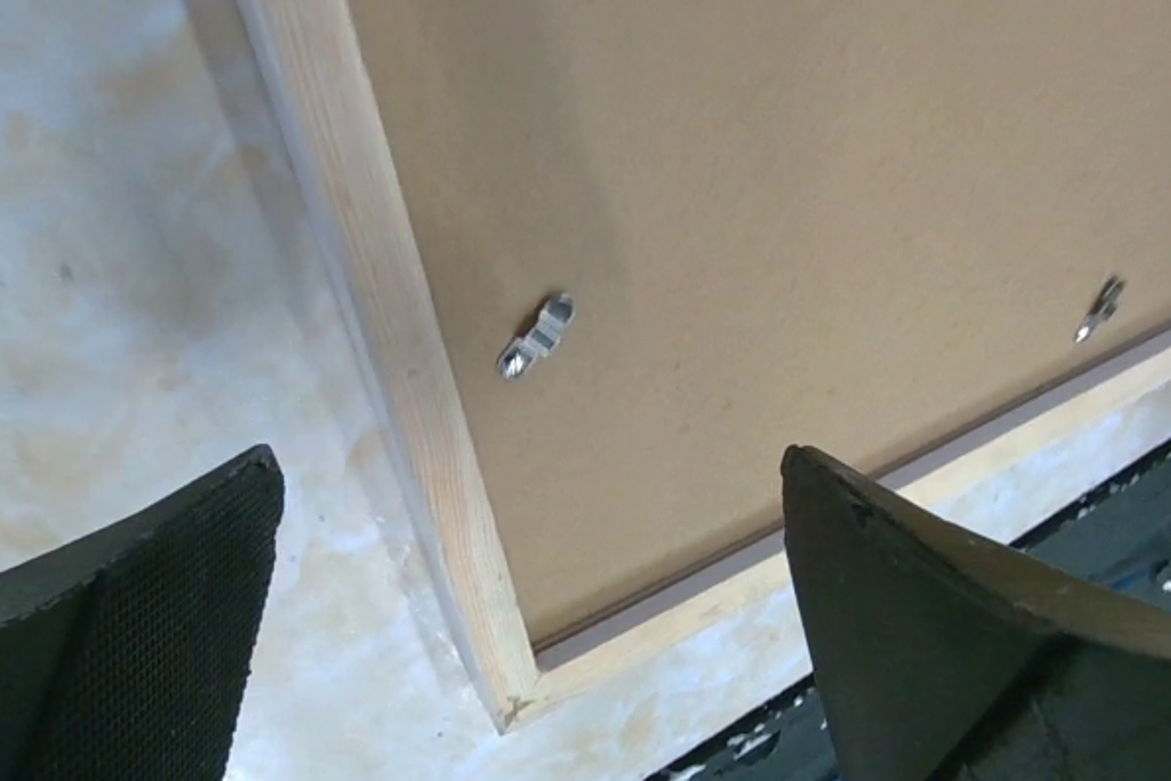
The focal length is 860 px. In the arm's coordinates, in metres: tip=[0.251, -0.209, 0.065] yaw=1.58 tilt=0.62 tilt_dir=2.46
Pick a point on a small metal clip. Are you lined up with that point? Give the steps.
Small metal clip: pixel (527, 348)
Going straight down, the gripper lands at: (463, 391)
Offset right in the image ≈ 0.018 m
Offset up in the image ≈ 0.004 m
Image right, in the arm's axes = (cos(yaw), sin(yaw)) = (cos(1.58), sin(1.58)) = (-0.009, 1.000)
Image up, in the arm's axes = (-sin(yaw), cos(yaw)) = (-1.000, -0.009)
Move = offset right × image right + offset up × image up = 0.018 × (-0.009, 1.000) + 0.004 × (-1.000, -0.009) = (-0.004, 0.018) m
Goal = tip + move = (0.251, -0.209) + (-0.004, 0.018) = (0.247, -0.191) m
Length of the move = √((-0.004)² + 0.018²) = 0.018 m
Lined up (within 0.02 m)? 0.018 < 0.02, so yes
